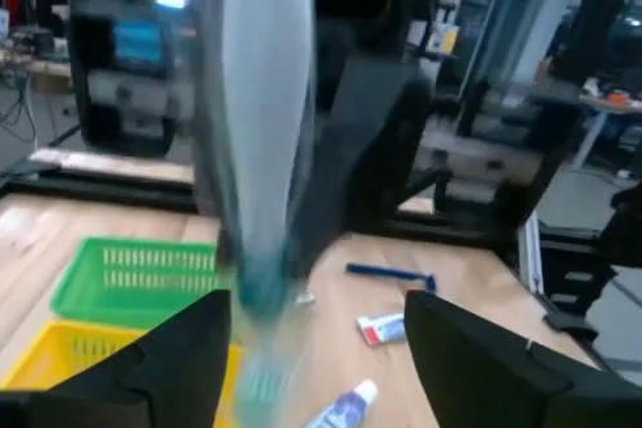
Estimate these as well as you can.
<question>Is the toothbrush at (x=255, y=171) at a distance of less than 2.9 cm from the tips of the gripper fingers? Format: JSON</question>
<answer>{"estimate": false}</answer>
